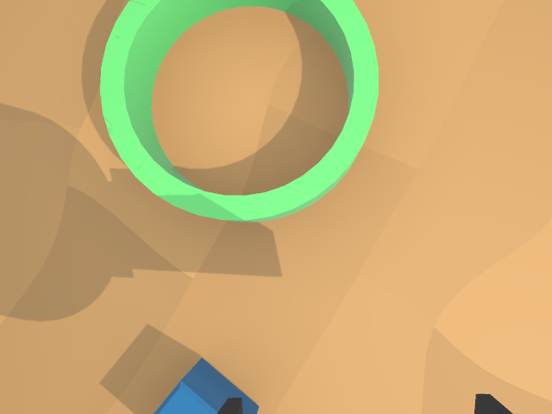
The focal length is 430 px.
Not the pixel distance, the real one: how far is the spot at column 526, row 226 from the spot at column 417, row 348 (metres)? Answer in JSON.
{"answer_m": 0.061}
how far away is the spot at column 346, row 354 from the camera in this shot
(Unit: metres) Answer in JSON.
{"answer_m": 0.158}
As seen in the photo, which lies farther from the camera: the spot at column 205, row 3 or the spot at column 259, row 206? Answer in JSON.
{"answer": "spot at column 205, row 3"}
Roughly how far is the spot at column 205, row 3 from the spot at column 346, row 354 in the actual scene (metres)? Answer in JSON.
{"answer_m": 0.139}
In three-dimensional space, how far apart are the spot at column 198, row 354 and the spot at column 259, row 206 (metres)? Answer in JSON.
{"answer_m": 0.064}
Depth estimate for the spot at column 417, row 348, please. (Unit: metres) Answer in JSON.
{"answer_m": 0.156}
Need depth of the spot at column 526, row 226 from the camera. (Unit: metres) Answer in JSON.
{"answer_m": 0.155}
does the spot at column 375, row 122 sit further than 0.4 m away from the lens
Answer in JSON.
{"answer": false}
